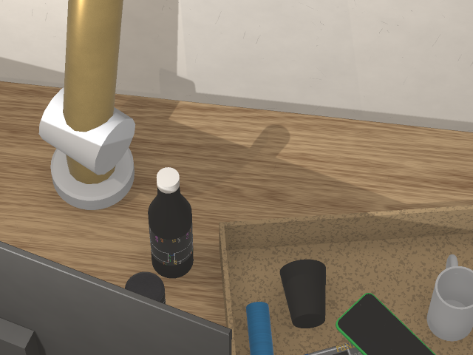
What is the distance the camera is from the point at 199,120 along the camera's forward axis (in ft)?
7.769

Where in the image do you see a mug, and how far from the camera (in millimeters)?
[455, 295], 2194 millimeters

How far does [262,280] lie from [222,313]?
7.6 cm

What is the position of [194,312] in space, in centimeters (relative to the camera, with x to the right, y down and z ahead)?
(-6.0, 19.0, 220.2)

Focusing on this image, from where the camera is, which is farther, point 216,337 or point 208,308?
point 208,308

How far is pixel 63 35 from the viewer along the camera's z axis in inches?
93.17

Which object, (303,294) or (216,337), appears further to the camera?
(303,294)

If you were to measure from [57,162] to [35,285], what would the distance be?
54.4 centimetres

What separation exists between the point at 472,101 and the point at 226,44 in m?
0.387

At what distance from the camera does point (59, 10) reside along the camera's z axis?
2313 mm

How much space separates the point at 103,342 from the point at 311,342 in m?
0.441

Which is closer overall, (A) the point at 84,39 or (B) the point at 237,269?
(A) the point at 84,39

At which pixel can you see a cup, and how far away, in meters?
[305,292], 2.150 meters

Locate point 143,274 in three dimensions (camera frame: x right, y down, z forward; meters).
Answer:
(-0.124, 0.129, 2.082)

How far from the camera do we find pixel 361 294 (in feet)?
7.267

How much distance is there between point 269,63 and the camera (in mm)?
2363

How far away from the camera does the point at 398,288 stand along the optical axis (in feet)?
7.286

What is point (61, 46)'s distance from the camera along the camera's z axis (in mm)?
2392

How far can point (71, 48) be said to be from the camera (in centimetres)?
205.0
